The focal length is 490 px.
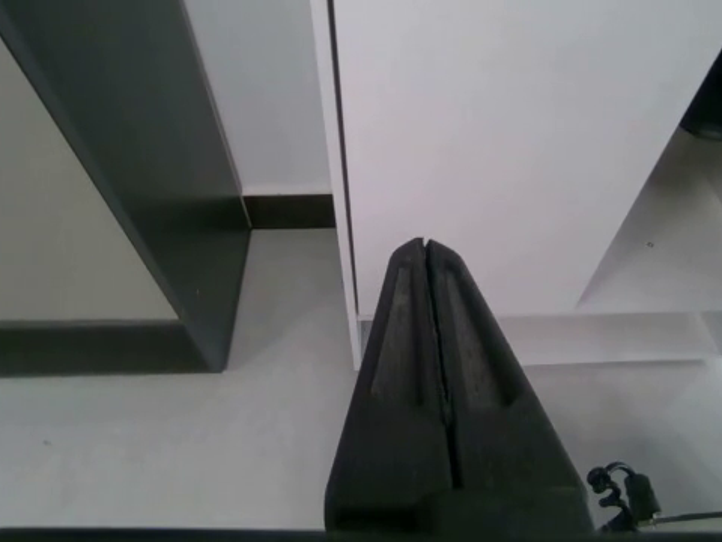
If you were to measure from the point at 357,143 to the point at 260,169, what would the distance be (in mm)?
453

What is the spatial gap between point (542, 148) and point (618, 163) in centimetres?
7.5

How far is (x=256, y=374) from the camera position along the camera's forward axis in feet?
2.456

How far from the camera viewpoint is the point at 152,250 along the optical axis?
529 millimetres

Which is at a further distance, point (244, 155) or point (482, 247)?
point (244, 155)

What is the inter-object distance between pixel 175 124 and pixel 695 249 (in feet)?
2.275

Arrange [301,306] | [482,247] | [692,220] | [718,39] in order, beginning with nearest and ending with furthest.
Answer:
[718,39] < [482,247] < [692,220] < [301,306]

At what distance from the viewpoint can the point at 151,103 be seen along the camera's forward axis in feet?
1.750

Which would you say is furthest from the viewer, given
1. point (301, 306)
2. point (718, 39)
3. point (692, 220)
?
point (301, 306)

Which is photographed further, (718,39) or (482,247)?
(482,247)

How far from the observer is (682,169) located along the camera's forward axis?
2.334ft

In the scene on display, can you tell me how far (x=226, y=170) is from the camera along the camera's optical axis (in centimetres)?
78.4

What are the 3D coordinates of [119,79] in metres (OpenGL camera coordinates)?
(-0.226, 0.179, -0.470)

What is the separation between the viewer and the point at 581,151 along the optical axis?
41.9 centimetres

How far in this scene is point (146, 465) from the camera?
0.675 meters

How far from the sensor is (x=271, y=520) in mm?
630

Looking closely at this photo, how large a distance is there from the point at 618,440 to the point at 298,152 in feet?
2.138

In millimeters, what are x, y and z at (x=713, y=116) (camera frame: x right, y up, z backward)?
(331, 145, -442)

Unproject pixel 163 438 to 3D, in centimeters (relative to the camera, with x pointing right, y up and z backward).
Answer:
(-27.7, -23.6, -69.5)

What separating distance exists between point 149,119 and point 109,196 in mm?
116

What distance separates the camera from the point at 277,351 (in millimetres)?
770

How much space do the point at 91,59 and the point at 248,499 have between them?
21.02 inches

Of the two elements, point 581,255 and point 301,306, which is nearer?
point 581,255
